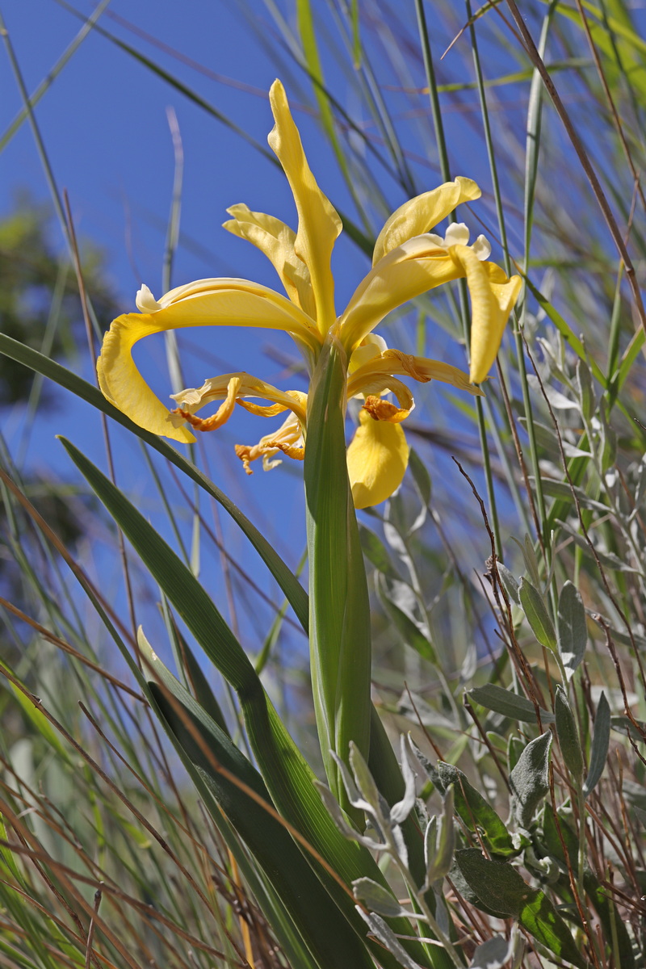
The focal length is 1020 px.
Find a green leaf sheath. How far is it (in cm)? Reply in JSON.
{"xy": [336, 573], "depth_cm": 19.9}
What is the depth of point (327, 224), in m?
0.23
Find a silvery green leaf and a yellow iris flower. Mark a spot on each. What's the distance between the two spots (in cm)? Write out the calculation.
Silvery green leaf: at (598, 745), depth ~ 18.5 cm
Yellow iris flower: at (318, 316), depth ~ 23.0 cm
Offset across the image ~ 9.9 cm
Depth offset = 23.0 - 18.5 = 4.5 cm
Distance = sqrt(offset across the image**2 + depth offset**2) = sqrt(9.9**2 + 4.5**2) = 10.9 cm
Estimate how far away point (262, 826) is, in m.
0.19
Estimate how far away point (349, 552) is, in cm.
20.1
